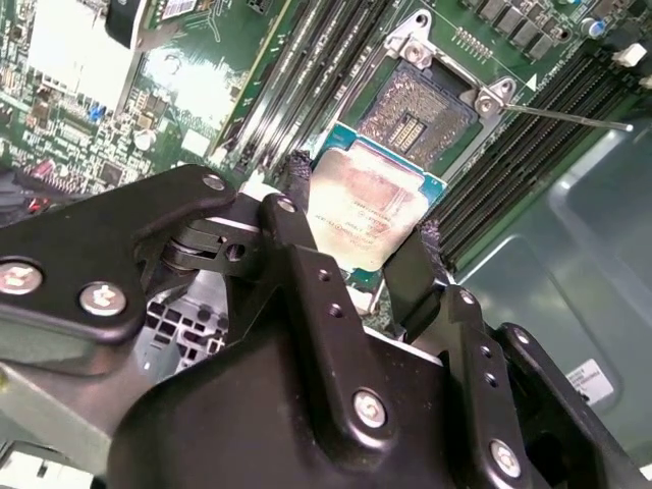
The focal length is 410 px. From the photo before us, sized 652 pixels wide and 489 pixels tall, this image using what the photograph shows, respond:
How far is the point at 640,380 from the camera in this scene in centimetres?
15.0

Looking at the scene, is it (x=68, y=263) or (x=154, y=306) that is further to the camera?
(x=154, y=306)

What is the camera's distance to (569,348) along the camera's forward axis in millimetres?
180

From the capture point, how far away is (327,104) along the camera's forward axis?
0.209m

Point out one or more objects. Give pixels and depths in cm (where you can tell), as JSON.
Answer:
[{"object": "thin locking lever", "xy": [560, 114]}, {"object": "cpu", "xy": [372, 199], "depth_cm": 14.0}]

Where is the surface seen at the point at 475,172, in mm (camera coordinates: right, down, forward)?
(86, -40, 229)

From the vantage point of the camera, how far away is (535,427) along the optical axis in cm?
9.4

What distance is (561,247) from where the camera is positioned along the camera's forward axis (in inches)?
8.31

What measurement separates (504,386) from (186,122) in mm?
200

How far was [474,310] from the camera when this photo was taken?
0.117m

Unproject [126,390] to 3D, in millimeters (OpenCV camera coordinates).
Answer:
(-30, 23, 62)

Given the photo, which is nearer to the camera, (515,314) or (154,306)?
(515,314)

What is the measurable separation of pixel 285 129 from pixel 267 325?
6.24 inches

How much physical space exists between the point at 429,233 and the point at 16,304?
0.124m

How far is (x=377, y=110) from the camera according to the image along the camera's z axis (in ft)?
0.686

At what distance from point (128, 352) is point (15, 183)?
24.0cm

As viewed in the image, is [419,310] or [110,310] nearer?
[110,310]

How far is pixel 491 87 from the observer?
20.3 cm
